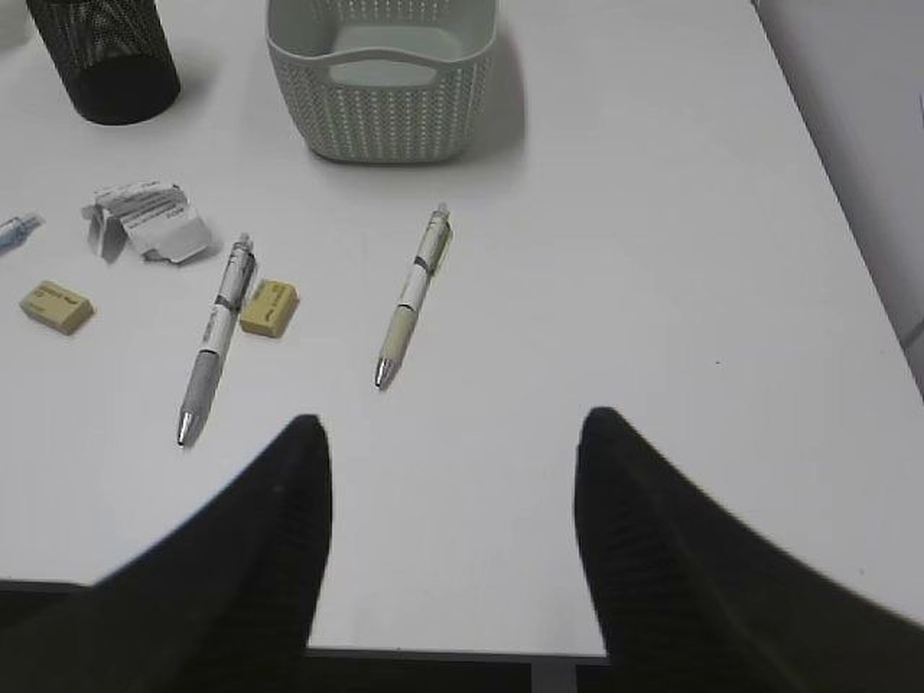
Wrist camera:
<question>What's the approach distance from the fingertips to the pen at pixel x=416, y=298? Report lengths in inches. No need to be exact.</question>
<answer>11 inches</answer>
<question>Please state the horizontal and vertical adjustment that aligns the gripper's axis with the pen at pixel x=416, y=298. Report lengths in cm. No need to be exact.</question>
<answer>left: 2 centimetres and down: 9 centimetres</answer>
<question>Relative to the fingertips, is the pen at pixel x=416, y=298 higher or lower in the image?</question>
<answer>higher</answer>
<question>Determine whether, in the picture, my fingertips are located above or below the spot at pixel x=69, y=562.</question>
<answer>above</answer>
